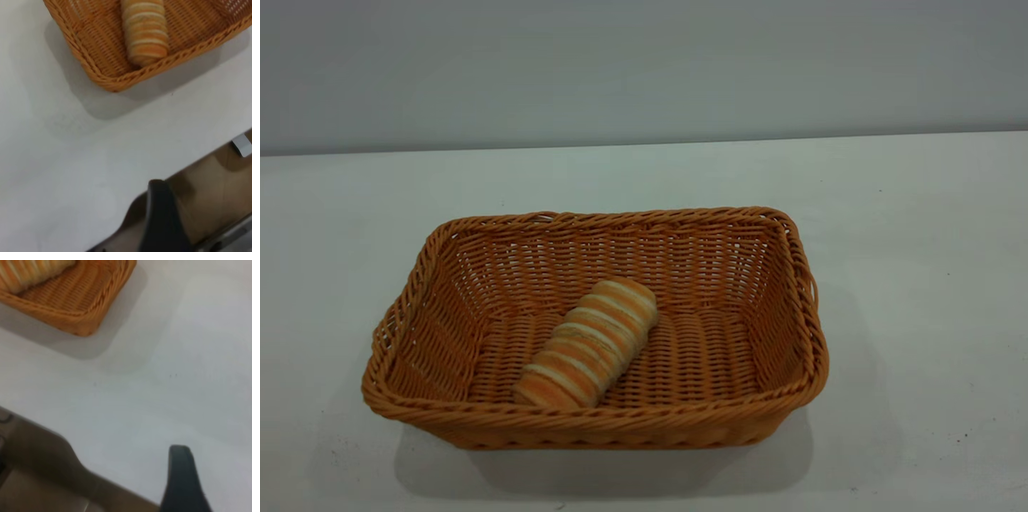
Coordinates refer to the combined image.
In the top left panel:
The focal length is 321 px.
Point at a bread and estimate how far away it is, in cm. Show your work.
Location: (144, 31)
Edge pixels: (124, 34), (167, 31)
Apparent span = √((167 - 124)² + (34 - 31)²) = 43 px
Physical span ≈ 6.3 cm
Depth = focal length · physical span / apparent span = 321 · 6.3 / 43 = 47.0 cm
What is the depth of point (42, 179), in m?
0.429
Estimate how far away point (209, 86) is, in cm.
48.9
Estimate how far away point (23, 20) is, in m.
0.525
